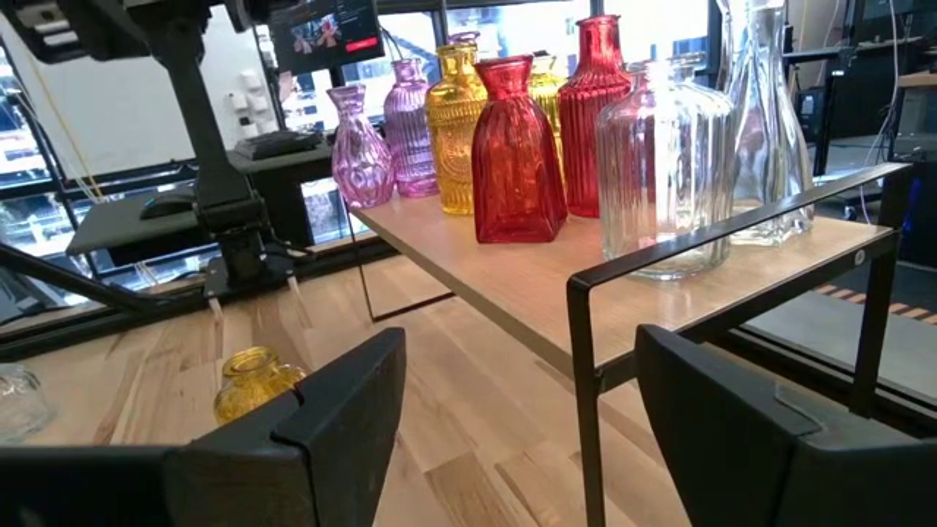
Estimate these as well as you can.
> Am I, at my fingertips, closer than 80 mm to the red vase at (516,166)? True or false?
False.
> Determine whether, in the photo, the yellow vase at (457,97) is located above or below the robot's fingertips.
In the photo, the yellow vase at (457,97) is above the robot's fingertips.
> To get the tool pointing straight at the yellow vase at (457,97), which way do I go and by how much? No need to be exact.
The lateral and vertical move bringing the gripper in line with the yellow vase at (457,97) is 26 mm left and 49 mm up.
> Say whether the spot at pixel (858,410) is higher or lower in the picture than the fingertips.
The spot at pixel (858,410) is lower in the picture.
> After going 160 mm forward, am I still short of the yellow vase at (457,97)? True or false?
True.
